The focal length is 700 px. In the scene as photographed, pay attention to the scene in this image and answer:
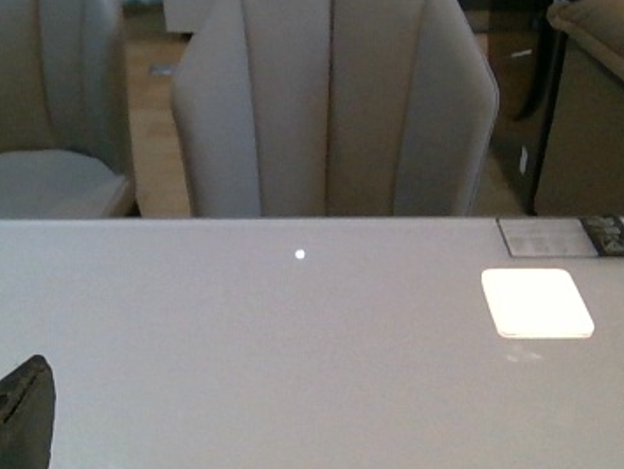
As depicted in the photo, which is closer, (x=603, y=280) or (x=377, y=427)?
(x=377, y=427)

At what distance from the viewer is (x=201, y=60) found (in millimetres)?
995

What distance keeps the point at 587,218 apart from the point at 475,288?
195mm

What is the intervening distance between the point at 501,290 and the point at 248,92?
0.534 metres

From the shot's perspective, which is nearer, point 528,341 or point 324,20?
point 528,341

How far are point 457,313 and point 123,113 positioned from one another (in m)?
0.908

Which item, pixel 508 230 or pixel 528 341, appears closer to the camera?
pixel 528 341

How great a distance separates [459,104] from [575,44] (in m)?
0.810

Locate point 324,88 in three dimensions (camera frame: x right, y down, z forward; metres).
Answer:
(0.018, -0.226, 1.083)

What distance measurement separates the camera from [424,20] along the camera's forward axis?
1.030m

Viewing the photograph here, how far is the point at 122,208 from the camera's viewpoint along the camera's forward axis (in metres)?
1.360

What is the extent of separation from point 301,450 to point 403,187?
26.71 inches

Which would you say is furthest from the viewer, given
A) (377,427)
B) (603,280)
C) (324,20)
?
(324,20)

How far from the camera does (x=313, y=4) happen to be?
1.032m

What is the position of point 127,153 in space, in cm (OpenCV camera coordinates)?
(-37.4, -16.4, 140.2)

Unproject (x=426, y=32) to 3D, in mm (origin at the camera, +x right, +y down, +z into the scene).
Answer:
(167, -297, 1032)

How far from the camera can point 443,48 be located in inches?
40.35

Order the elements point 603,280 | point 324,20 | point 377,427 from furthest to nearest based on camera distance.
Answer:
point 324,20 → point 603,280 → point 377,427

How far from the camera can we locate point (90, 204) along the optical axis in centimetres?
128.7

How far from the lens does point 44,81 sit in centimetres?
136.0

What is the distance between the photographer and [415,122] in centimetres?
107.4

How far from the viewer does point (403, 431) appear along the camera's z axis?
1.762ft

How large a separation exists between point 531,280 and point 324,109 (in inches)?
19.88
